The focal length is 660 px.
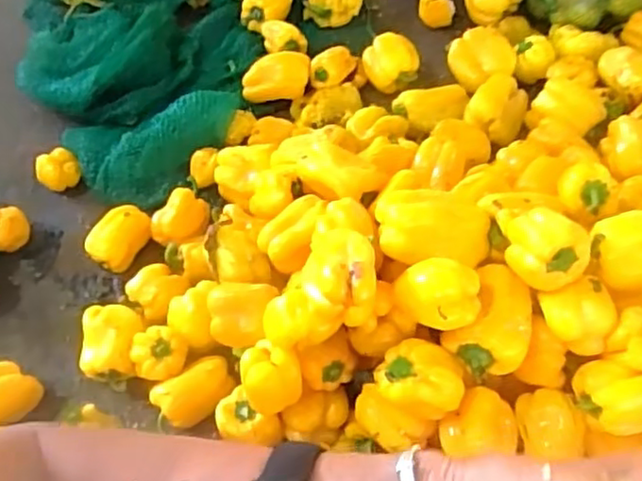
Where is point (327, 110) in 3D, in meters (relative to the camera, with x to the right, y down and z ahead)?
(0.010, -0.209, 1.066)

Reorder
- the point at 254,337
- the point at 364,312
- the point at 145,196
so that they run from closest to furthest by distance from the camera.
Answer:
1. the point at 364,312
2. the point at 254,337
3. the point at 145,196

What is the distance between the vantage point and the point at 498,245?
2.474ft

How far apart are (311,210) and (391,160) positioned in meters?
0.140

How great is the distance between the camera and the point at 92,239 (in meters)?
0.911

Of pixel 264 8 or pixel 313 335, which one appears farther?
pixel 264 8

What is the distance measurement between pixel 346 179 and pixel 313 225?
0.254ft

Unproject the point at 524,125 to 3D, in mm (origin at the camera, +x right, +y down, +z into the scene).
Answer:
(327, -184, 1065)

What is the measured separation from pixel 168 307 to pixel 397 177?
0.331 meters

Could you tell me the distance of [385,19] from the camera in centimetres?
132.3

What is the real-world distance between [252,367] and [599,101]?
725 millimetres

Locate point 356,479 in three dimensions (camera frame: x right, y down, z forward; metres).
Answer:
(0.016, 0.105, 0.292)

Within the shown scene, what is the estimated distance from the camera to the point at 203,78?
3.802ft

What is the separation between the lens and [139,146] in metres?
0.983

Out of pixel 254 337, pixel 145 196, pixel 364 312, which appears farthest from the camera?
pixel 145 196

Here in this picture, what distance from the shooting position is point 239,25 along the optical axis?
123.9 cm

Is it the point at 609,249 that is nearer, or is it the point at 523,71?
the point at 609,249

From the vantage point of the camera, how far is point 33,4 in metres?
1.349

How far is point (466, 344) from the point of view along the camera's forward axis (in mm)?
680

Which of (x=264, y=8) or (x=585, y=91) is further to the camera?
(x=264, y=8)

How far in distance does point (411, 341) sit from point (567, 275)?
0.175 meters

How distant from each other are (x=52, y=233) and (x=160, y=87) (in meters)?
0.304

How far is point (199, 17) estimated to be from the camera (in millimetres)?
1269
